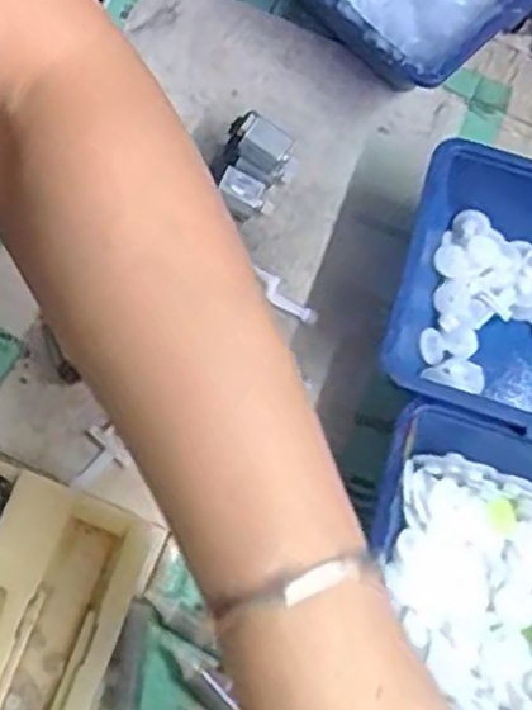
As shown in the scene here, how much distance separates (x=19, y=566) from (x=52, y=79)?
6.87 inches

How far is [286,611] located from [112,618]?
119mm

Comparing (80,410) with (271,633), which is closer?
(271,633)

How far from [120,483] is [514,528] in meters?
0.157

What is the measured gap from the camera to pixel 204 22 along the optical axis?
0.423 m

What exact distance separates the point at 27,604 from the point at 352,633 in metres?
0.138

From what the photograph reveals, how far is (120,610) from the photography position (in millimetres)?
307

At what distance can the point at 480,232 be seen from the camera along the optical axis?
1.313ft

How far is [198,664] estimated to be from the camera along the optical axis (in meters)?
0.319

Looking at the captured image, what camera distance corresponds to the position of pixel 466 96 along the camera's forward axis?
448 mm

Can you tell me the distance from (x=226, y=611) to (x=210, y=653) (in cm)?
12.0

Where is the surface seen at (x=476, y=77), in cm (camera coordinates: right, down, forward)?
(10.9, -14.5, 44.7)

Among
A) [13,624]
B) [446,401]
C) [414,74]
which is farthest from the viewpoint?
[414,74]

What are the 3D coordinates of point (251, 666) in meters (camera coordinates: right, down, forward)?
(-0.004, 0.074, 0.209)

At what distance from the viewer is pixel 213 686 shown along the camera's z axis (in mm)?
317

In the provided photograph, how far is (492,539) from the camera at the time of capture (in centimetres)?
35.3

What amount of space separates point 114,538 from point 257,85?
23.1cm

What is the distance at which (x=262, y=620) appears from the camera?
209 millimetres

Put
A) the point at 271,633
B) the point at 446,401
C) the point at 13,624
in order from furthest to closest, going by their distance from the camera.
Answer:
1. the point at 446,401
2. the point at 13,624
3. the point at 271,633

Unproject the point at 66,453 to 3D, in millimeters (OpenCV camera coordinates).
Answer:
(-81, 39, 337)

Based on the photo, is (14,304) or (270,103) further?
(270,103)

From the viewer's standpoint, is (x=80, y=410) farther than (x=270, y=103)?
No

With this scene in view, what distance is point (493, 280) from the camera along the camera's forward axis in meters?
0.398
